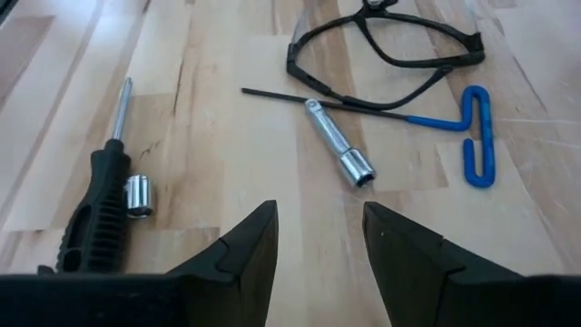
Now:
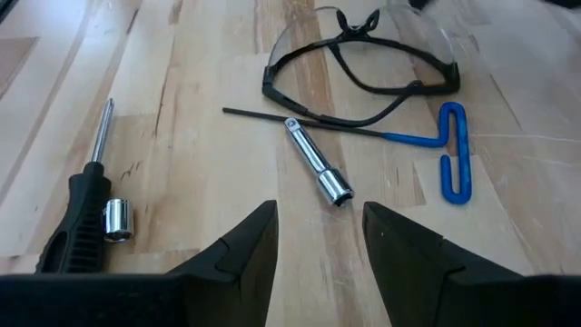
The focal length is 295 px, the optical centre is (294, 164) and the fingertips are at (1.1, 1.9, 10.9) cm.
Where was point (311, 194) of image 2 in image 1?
[333, 174]
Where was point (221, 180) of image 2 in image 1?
[241, 160]
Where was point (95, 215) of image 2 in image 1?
[117, 191]
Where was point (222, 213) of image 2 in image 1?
[243, 193]
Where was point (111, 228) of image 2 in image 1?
[132, 204]
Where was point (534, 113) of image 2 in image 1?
[560, 98]
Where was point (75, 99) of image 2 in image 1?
[93, 77]
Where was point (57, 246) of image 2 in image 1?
[82, 220]
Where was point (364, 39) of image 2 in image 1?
[383, 15]
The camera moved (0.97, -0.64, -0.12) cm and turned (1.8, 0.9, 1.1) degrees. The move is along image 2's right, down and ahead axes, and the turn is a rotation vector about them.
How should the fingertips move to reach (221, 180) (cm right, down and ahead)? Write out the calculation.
Match in image 1: (241, 160)
Lens distortion: small
With the camera's turn undone = (241, 160) rotated by (-1.8, -0.9, -1.1) degrees = (236, 170)
Disparity in x = 236 - 221 = 15 px
Pixels from centre = 236 - 294 = -58 px
Depth = (focal length × move right - pixels from centre × move ahead) / disparity = (295 × 0.97 - (-58) × (-0.12)) / 15 = (286.15 - 6.96) / 15 = 279.19 / 15 = 18.6 cm
Right of the camera = (x - centre x) × depth / focal length = (221 - 294) × 18.6 / 295 = -4.6 cm
Down from the camera = (y - centre y) × depth / focal length = (180 - 164) × 18.6 / 295 = 1.0 cm
Offset = (right, down, depth) - fingertips = (-4.6, 1.0, 18.6) - (1.1, 1.9, 10.9) = (-5.7, -0.9, 7.7) cm
Is that point where the fingertips would close? no
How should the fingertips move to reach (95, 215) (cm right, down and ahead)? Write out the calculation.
Match in image 1: (117, 191)
Lens distortion: small
With the camera's turn undone = (117, 191) rotated by (-1.8, -0.9, -1.1) degrees = (111, 204)
Disparity in x = 111 - 95 = 16 px
Pixels from centre = 111 - 294 = -183 px
Depth = (focal length × move right - pixels from centre × move ahead) / disparity = (295 × 0.97 - (-183) × (-0.12)) / 16 = (286.15 - 21.96) / 16 = 264.19 / 16 = 16.5 cm
Right of the camera = (x - centre x) × depth / focal length = (95 - 294) × 16.5 / 295 = -11.1 cm
Down from the camera = (y - centre y) × depth / focal length = (215 - 164) × 16.5 / 295 = 2.9 cm
Offset = (right, down, depth) - fingertips = (-11.1, 2.9, 16.5) - (1.1, 1.9, 10.9) = (-12.2, 1.0, 5.6) cm
Is that point where the fingertips would close? no
